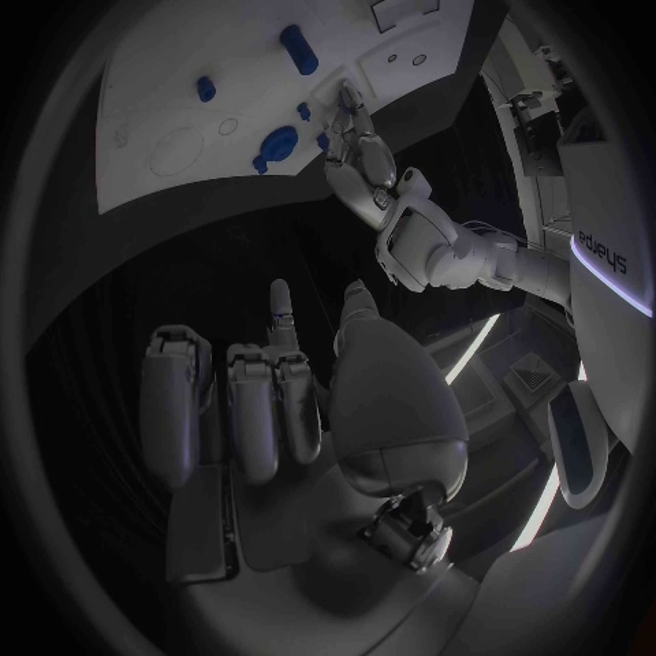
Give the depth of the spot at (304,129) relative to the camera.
22.7 centimeters
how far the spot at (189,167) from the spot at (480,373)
276.3 centimeters
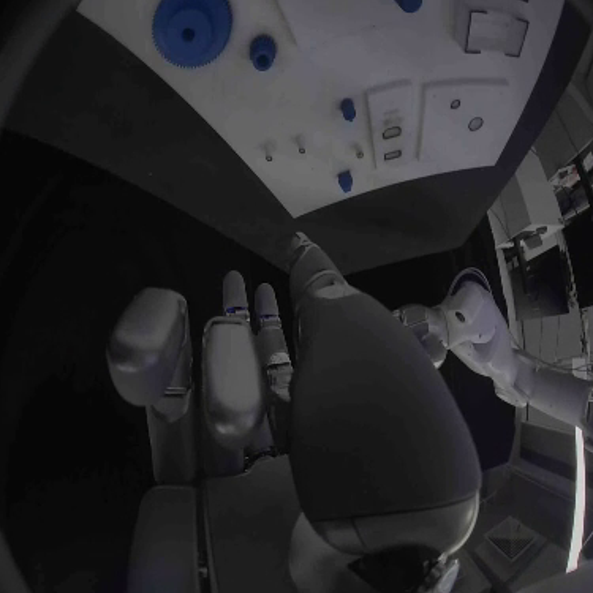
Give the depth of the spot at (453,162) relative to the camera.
26.1 centimeters
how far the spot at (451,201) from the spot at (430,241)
19.2 centimeters
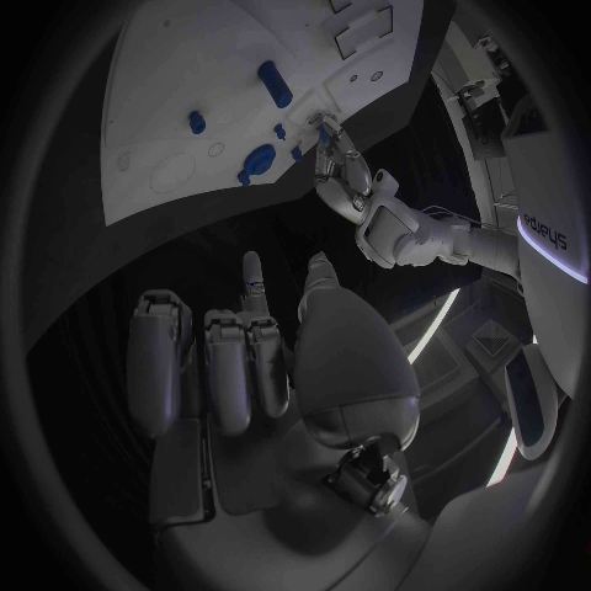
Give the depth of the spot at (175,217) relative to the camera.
24.7 centimeters
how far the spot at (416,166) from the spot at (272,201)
119.3 centimeters
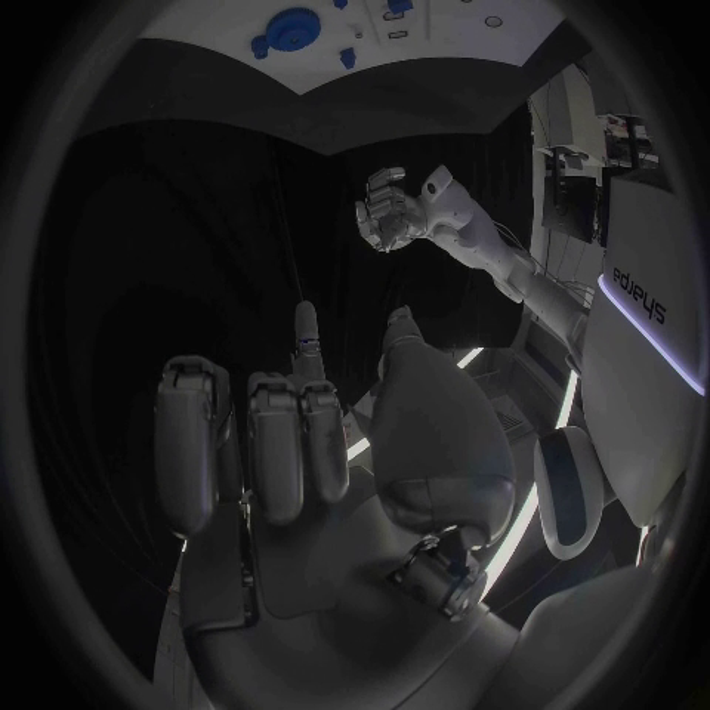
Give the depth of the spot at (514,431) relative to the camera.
199.7 centimeters
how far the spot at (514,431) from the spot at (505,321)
155.9 centimeters
